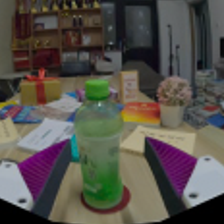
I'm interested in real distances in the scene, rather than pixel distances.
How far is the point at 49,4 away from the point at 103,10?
44.34 inches

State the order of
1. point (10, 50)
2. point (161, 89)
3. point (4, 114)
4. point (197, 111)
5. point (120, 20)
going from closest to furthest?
point (161, 89) → point (4, 114) → point (197, 111) → point (10, 50) → point (120, 20)

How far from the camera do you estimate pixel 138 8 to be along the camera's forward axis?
3.071 m

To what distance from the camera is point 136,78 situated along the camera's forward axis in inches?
30.64

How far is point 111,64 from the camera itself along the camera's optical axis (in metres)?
2.843

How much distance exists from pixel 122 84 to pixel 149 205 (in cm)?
58.3

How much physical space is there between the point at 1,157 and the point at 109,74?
8.248 feet

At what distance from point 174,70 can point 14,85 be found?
3.415 meters

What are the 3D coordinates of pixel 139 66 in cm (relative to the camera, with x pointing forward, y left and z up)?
(285.8, -49.7, 78.3)

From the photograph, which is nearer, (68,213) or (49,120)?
(68,213)

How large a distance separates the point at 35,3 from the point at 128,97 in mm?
3058

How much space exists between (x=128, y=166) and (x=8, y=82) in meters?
2.647

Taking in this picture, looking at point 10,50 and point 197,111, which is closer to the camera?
point 197,111

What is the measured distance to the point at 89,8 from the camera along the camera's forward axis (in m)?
2.642

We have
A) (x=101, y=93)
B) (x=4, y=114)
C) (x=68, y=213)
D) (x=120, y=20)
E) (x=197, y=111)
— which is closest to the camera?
(x=101, y=93)

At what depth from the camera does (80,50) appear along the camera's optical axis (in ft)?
9.991

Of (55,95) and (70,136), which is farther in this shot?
(55,95)

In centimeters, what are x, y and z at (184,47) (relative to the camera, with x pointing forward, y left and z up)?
(352.2, -174.1, 145.0)

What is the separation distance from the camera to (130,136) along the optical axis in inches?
18.71

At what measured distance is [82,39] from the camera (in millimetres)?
2855

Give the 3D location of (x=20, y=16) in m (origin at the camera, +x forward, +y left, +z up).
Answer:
(2.464, 1.764, 1.714)

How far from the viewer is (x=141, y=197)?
0.904 ft

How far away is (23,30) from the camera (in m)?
2.569
